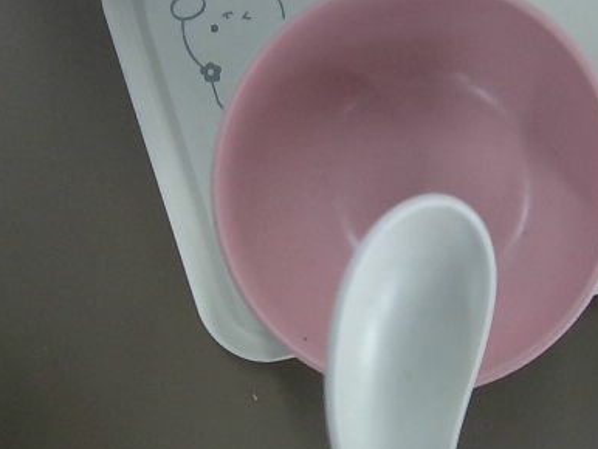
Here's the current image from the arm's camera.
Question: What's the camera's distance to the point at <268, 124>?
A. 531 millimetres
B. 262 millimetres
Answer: B

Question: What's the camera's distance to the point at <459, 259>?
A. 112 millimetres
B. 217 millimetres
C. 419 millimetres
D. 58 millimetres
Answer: B

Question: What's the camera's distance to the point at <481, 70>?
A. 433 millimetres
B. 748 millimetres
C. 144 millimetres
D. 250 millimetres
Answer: D

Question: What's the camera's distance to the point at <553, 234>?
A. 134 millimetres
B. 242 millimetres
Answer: B

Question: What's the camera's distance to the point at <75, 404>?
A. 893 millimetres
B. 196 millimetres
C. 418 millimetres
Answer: C

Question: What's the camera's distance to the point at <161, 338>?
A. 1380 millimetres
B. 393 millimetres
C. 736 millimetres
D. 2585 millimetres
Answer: B

